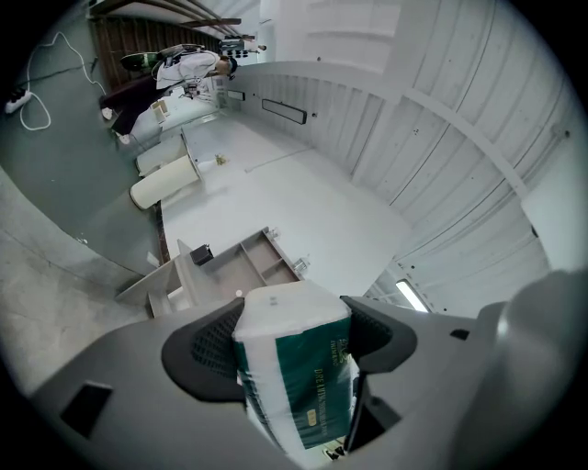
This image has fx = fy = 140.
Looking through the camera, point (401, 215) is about 160 centimeters away.
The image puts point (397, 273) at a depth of 194 centimeters.
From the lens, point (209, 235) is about 122 centimeters away.
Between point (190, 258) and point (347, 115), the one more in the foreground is point (190, 258).
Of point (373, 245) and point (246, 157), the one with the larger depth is point (246, 157).
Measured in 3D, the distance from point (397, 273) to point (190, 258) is 270 centimeters.
